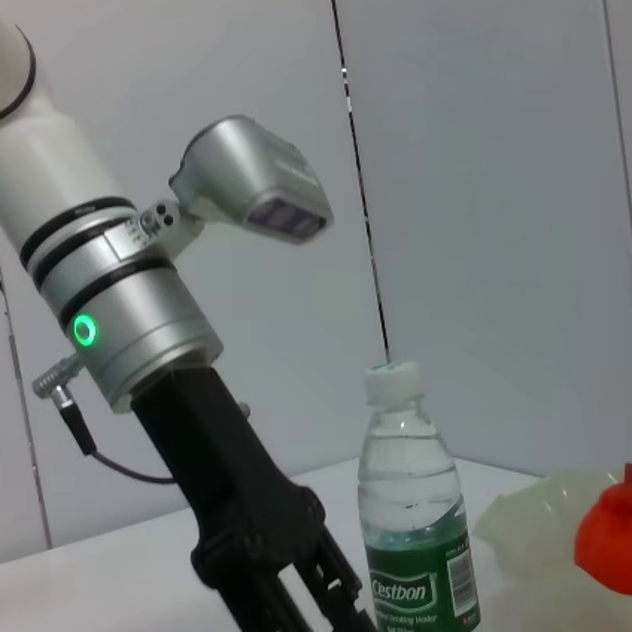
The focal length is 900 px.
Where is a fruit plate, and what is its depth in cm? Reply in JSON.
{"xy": [555, 602], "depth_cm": 52.0}
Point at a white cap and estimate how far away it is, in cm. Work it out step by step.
Pixel: (392, 385)
Endpoints: (365, 388), (421, 379)
Size in the image = √((421 - 365)² + (388 - 379)²) = 57 px
Actual size ≈ 3.2 cm
Distance = focal length × actual size / size in the image = 900 × 3.2 / 57 = 50.5 cm
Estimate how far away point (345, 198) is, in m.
1.05
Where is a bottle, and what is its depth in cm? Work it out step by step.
Pixel: (409, 482)
Endpoints: (360, 519), (462, 504)
Size in the image = √((462 - 360)² + (519 - 504)²) = 103 px
Actual size ≈ 5.8 cm
Distance = focal length × actual size / size in the image = 900 × 5.8 / 103 = 50.7 cm
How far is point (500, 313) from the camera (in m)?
0.89
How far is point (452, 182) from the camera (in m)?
0.91
